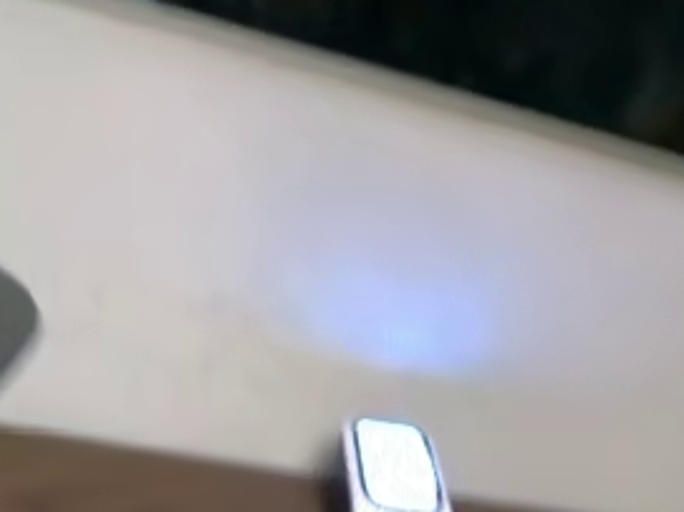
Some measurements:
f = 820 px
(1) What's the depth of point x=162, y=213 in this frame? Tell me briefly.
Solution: In this image, the depth of point x=162, y=213 is roughly 69.0 cm.
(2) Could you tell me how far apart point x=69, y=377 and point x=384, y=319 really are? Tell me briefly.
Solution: distance from point x=69, y=377 to point x=384, y=319 is roughly 28.3 cm
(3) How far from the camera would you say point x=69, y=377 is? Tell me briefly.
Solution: Point x=69, y=377 has a depth from the camera of 72.1 cm.
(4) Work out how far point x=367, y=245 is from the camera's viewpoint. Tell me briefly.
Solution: In this image, the depth of point x=367, y=245 is roughly 72.8 cm.
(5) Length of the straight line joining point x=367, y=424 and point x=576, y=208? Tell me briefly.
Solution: The estimated distance from point x=576, y=208 to point x=367, y=424 is 27.4 cm.
